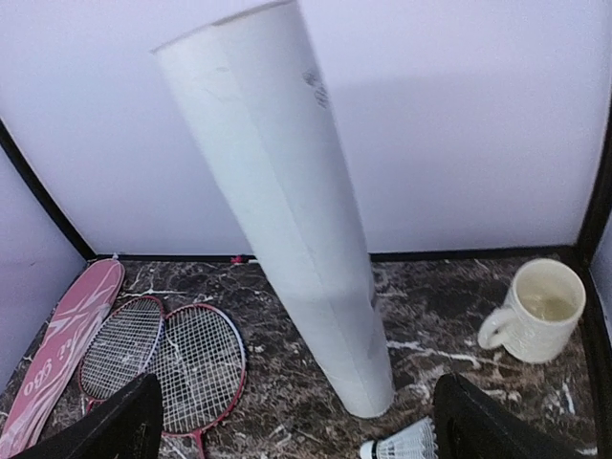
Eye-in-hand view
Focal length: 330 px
Is the cream mug at pixel [534, 324] at a distance of less than 9 inches from the tips of the gripper fingers? True or false?

false

Vertically, in the gripper's view, how far is the white shuttlecock at pixel [413, 442] from the jaws' center line?

8.0 inches down

What distance lies between the white tube at pixel [243, 76] and the tips of the gripper?

4.3 inches

